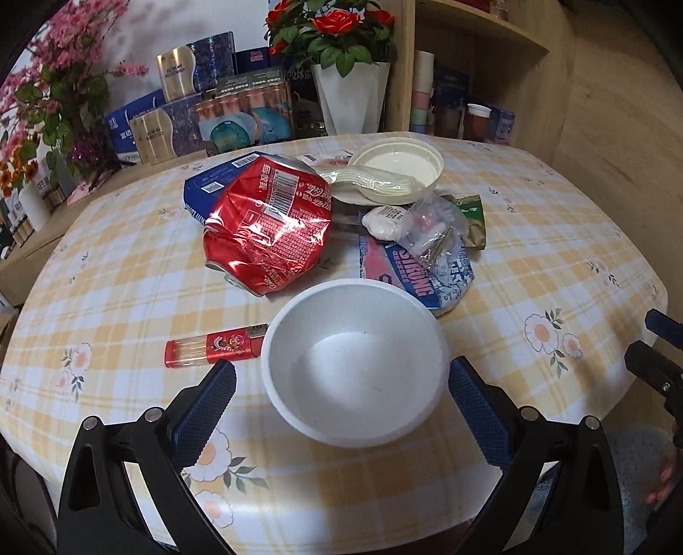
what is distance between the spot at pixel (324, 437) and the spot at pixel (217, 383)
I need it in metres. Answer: 0.048 metres
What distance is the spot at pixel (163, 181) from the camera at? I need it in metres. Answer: 0.392 metres
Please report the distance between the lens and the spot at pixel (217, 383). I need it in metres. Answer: 0.089 metres
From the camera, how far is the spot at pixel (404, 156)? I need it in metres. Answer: 0.243 metres
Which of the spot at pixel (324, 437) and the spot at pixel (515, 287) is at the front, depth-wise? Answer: the spot at pixel (324, 437)
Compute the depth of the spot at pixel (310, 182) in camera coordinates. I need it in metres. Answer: 0.176 metres
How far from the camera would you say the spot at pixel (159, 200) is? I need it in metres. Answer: 0.339 metres
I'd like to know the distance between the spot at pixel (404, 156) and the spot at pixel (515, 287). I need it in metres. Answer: 0.170 metres
